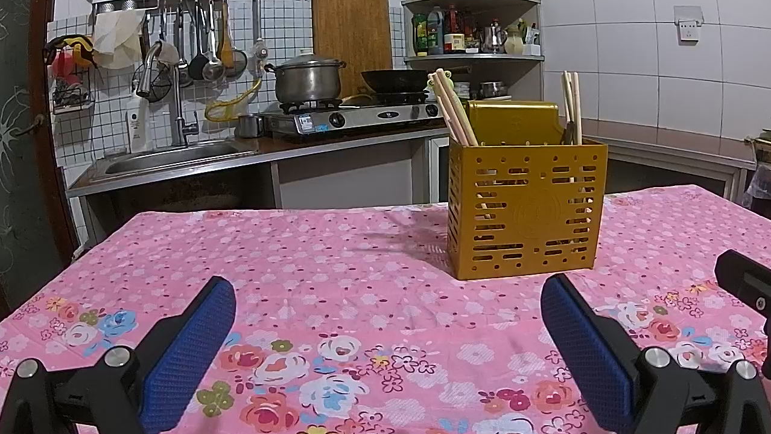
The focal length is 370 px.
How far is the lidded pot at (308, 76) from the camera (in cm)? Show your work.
Actual size ≈ 17.2 cm
Opposite edges: (303, 54), (307, 102)
Size in pixels = √((307 - 303)² + (102 - 54)²) = 48 px
Depth = focal length × actual size / size in pixels = 370 × 17.2 / 48 = 132.6 cm
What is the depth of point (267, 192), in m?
1.084
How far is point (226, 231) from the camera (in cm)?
47.0
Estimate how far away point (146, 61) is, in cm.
100.7
